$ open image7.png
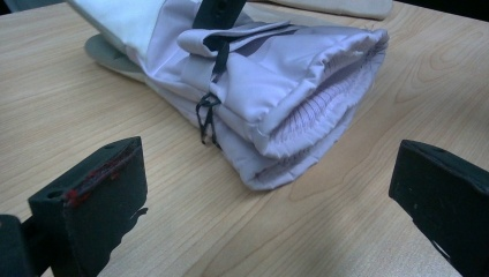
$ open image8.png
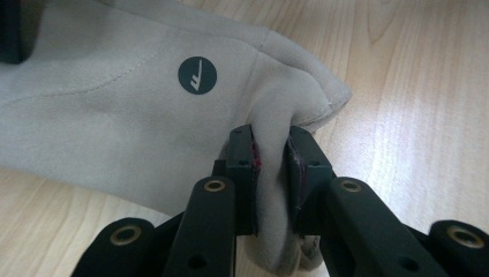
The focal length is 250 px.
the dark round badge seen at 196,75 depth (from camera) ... 13 centimetres
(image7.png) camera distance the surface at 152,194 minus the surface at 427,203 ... 7 centimetres
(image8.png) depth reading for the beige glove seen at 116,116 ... 13 centimetres
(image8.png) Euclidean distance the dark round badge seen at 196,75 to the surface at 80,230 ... 10 centimetres
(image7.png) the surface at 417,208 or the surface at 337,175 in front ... The surface at 417,208
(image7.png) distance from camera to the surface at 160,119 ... 19 centimetres
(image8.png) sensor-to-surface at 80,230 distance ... 13 centimetres
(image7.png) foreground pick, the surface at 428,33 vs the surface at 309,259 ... The surface at 309,259
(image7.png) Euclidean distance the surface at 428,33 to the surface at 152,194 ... 34 centimetres
